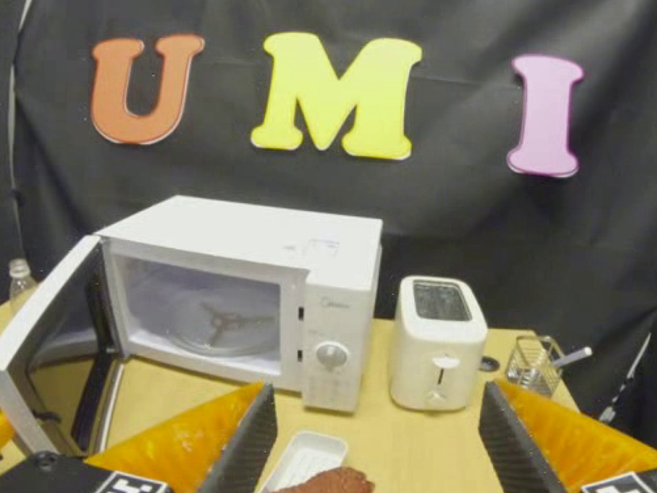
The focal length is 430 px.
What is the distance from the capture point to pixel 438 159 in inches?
34.44

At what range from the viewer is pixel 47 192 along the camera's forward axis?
93.7cm

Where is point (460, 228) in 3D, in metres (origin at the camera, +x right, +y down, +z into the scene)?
(0.295, -0.043, 0.902)

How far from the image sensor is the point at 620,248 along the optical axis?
838mm

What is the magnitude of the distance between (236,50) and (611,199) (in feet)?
3.16

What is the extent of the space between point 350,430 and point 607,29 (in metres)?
1.06

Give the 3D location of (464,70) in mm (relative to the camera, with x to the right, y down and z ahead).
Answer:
(294, -440, 811)

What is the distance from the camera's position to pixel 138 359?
0.64m

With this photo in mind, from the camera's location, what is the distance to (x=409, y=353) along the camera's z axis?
57.0cm

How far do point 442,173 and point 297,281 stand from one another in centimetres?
51.6

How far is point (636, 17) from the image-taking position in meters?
0.63

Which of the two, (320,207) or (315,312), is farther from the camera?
(320,207)

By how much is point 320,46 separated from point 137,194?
1.921ft

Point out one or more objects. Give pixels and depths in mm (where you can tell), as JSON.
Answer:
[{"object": "wire utensil holder", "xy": [539, 361]}, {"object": "small white tray", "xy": [295, 467], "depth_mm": 457}, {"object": "white microwave oven", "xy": [308, 249], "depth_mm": 579}, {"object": "white toaster", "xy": [436, 342], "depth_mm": 551}]

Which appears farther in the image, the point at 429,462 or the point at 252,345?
the point at 252,345

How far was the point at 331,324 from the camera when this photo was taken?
19.95 inches

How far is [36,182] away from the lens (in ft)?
3.01

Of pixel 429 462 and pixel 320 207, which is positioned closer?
pixel 429 462
